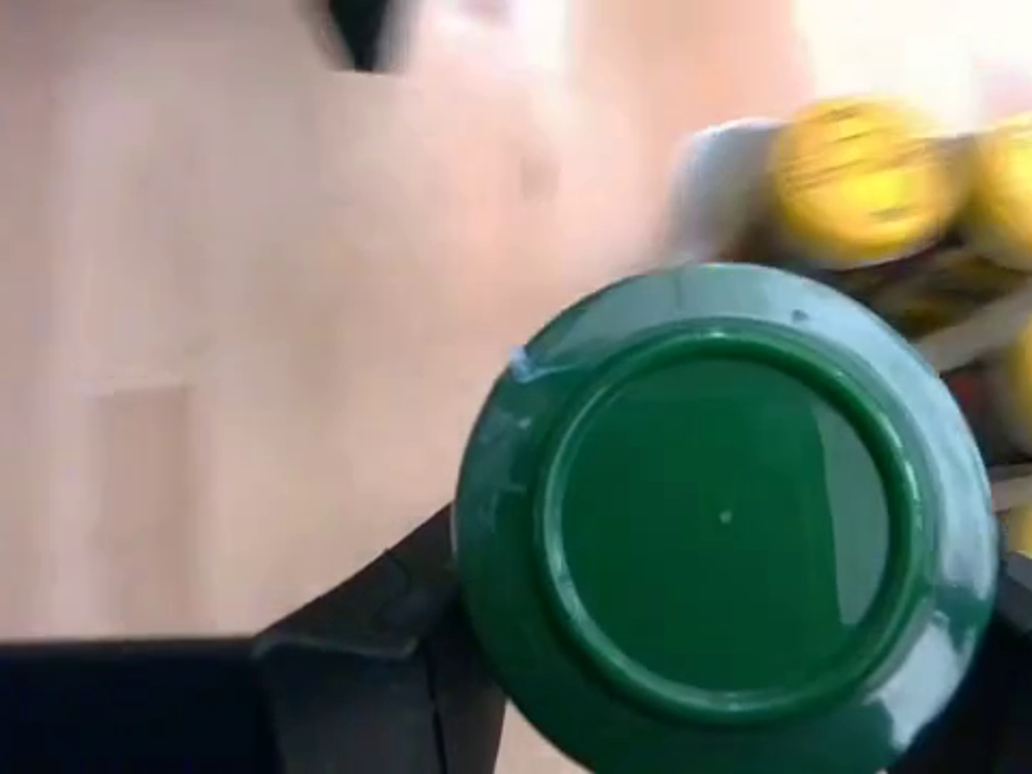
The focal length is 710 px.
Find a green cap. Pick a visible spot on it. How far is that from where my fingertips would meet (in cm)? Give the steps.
Where the fingertips would meet: at (664, 505), depth: about 10.9 cm
Green cap: at (727, 534), depth: about 6.1 cm
Forward = object depth - fingertip depth = 6.1 - 10.9 = -4.8 cm
Right of the fingertips: about 0.1 cm
Down from the fingertips: about -0.6 cm
Straight-line distance = sqrt(forward^2 + right^2 + down^2) = sqrt((-4.8)^2 + 0.1^2 + (-0.6)^2) = 4.8 cm
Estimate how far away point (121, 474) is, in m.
0.242
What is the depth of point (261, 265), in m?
0.272
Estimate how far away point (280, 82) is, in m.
0.296
